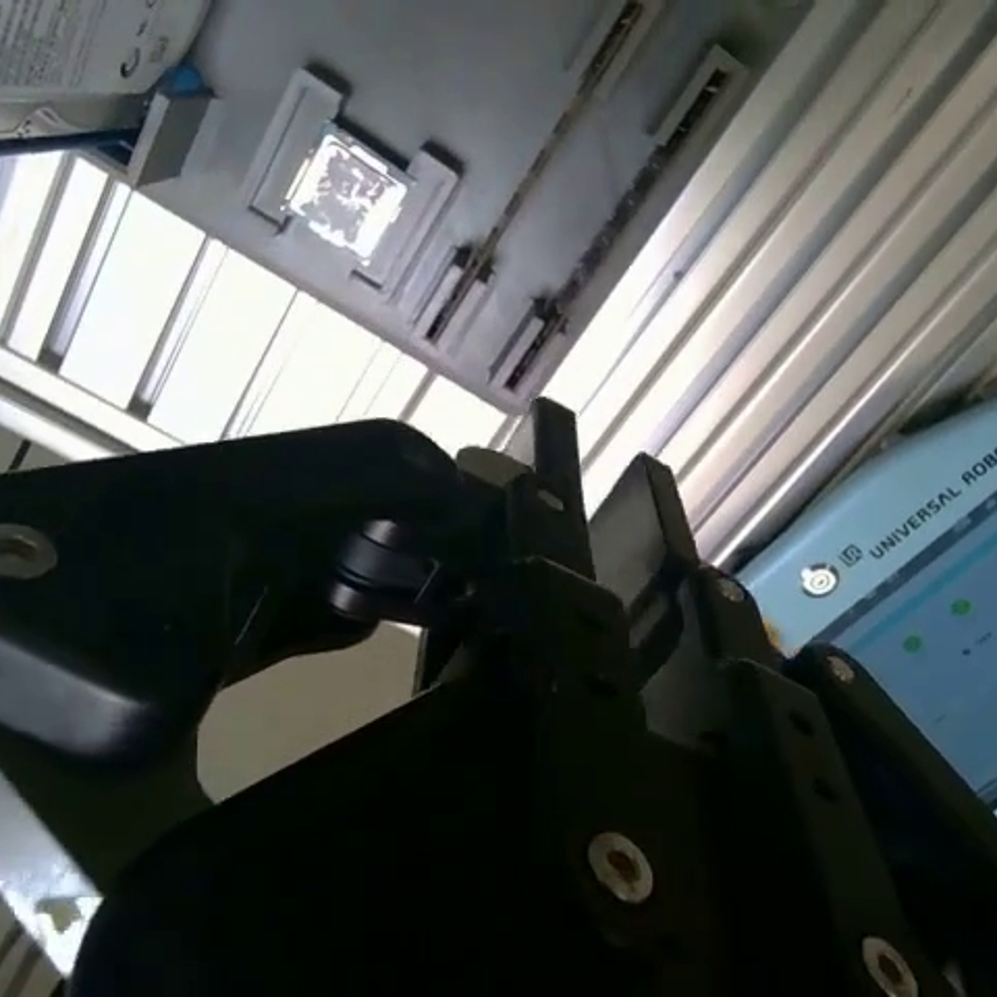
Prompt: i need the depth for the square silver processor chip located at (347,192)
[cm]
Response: That's 29.8 centimeters.

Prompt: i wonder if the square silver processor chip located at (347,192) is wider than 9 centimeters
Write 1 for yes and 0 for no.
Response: 0

